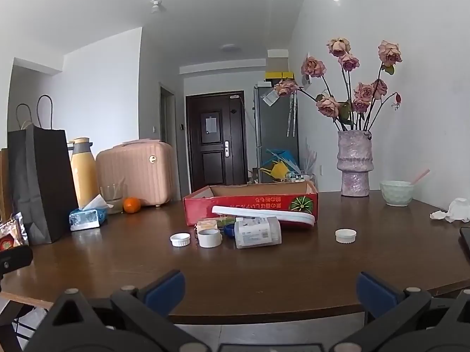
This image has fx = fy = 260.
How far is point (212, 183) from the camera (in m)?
5.08
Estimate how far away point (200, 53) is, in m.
3.73
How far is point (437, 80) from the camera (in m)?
0.60
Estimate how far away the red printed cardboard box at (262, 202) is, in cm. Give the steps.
Physical span: about 32.0 cm
Edges: (184, 206), (317, 200)
Span in the image = sqrt((317 - 184)^2 + (206 - 200)^2) = 133 px
Distance from the camera = focal length * physical span / span in the image = 260 * 32.0 / 133 = 62.6 cm
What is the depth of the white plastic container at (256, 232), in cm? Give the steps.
Physical span: about 8.2 cm
Edges: (234, 233), (280, 229)
Span in the image = sqrt((280 - 234)^2 + (233 - 229)^2) = 46 px
Distance from the camera = focal length * physical span / span in the image = 260 * 8.2 / 46 = 46.3 cm
